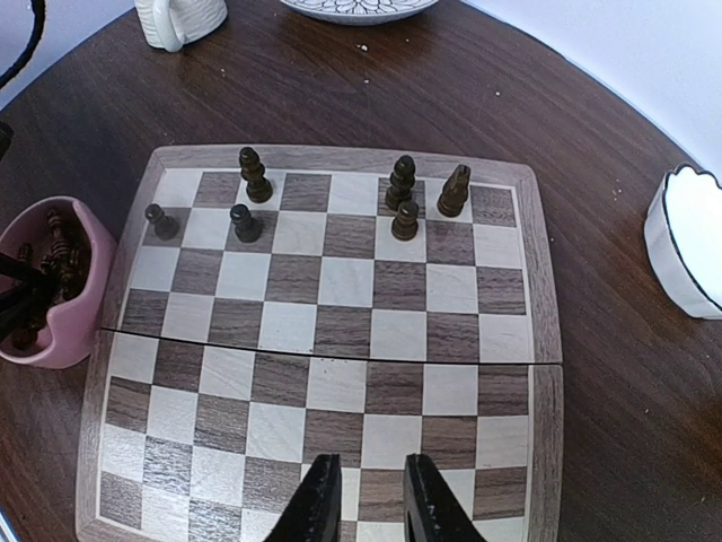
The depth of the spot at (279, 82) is 31.7 centimeters.
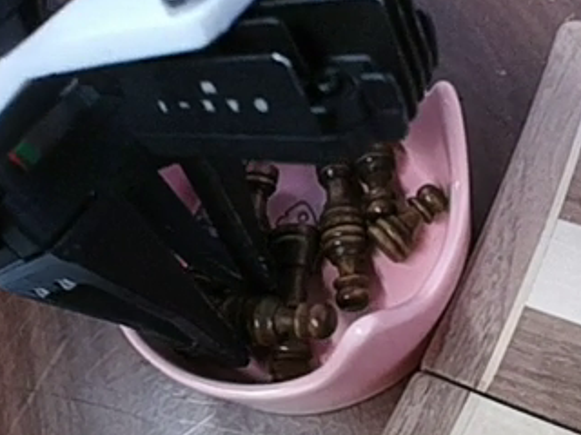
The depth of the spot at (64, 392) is 23.8 centimeters.
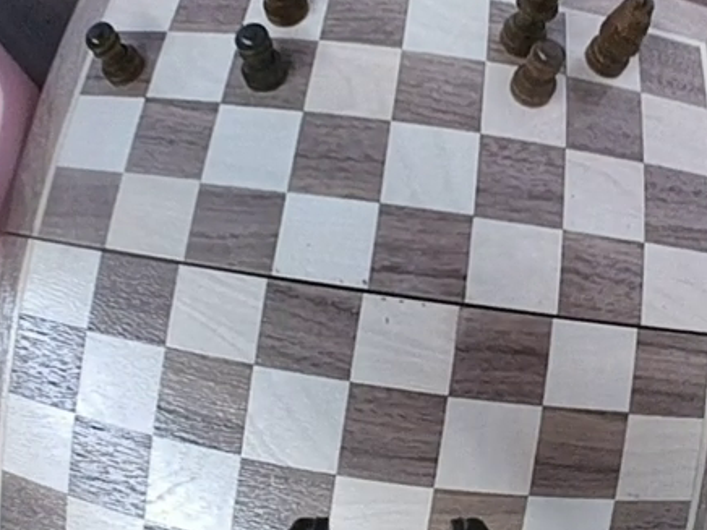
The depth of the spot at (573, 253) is 17.1 centimeters.
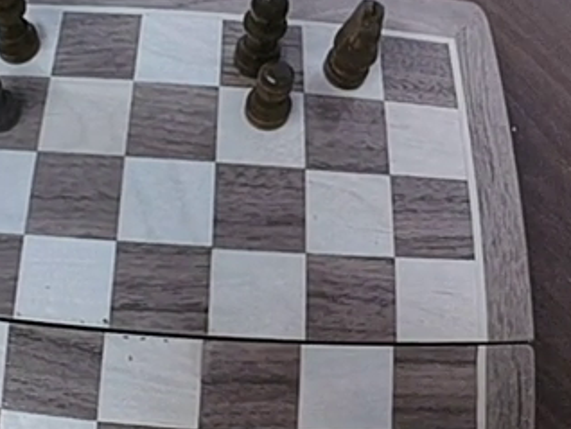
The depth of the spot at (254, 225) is 19.9 centimeters.
